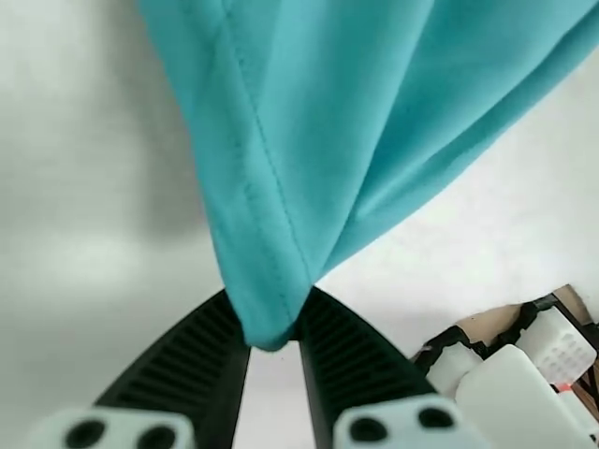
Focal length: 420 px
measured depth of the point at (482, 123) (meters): 0.14
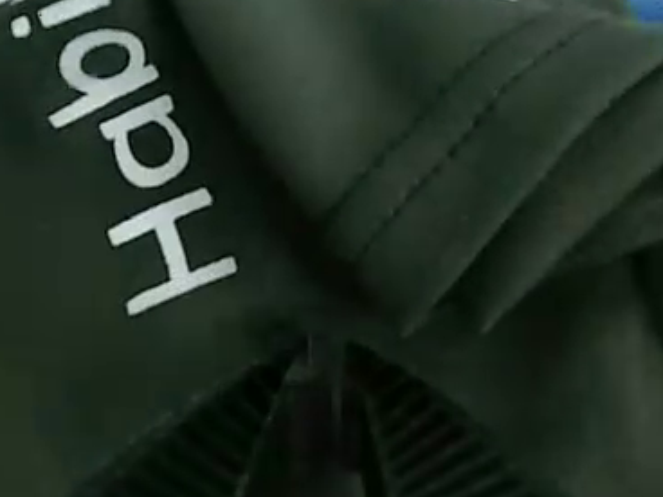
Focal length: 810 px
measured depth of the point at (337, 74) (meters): 0.13
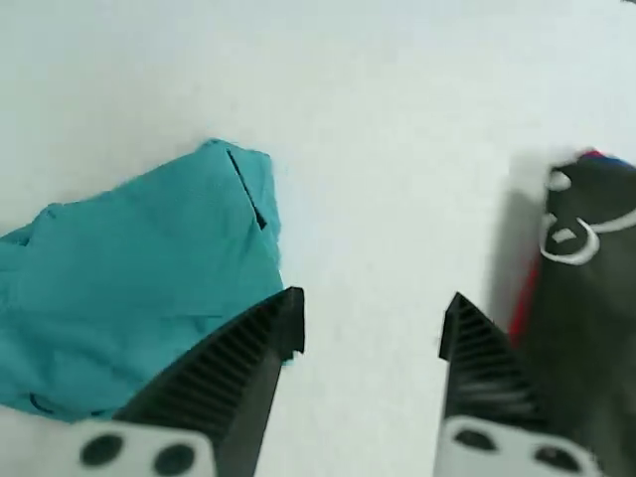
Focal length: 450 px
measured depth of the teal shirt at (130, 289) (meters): 0.25
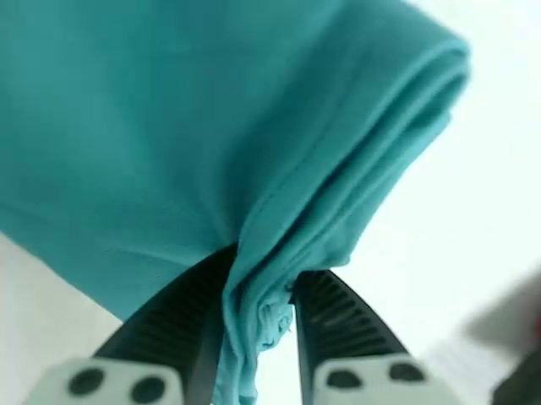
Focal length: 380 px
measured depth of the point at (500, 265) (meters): 0.18
